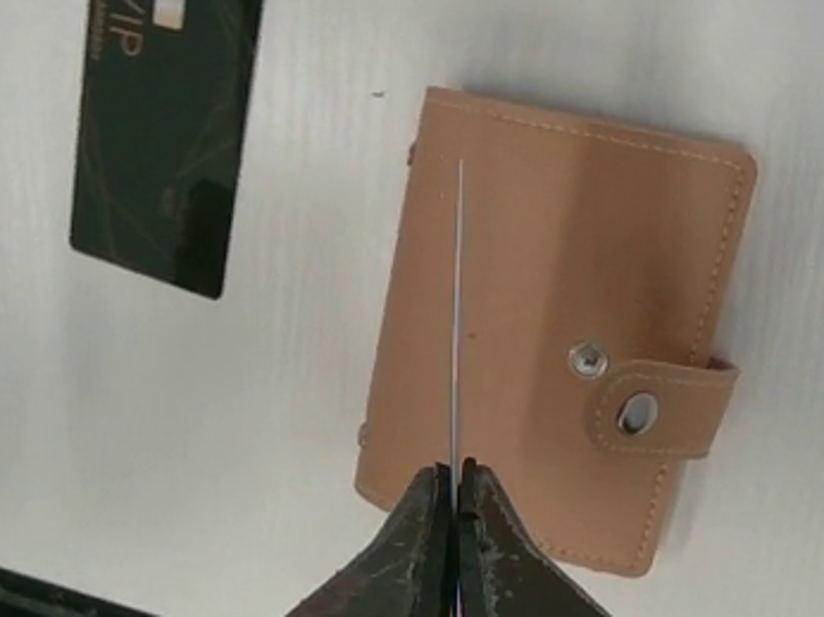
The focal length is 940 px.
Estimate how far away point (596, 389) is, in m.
0.214
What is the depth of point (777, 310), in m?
0.211
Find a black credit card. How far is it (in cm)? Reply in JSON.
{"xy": [172, 41], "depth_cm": 24.5}
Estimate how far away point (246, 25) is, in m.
0.237
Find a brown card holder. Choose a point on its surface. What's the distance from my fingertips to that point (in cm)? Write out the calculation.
Where the fingertips would meet: pixel (457, 485), depth ~ 14.9 cm
Brown card holder: pixel (601, 225), depth ~ 20.3 cm
Forward = object depth - fingertip depth = 20.3 - 14.9 = 5.4 cm
Right of the fingertips ~ 3.0 cm
Down from the fingertips ~ -4.9 cm
Straight-line distance = sqrt(forward**2 + right**2 + down**2) = sqrt(5.4**2 + 3.0**2 + (-4.9)**2) = 7.9 cm
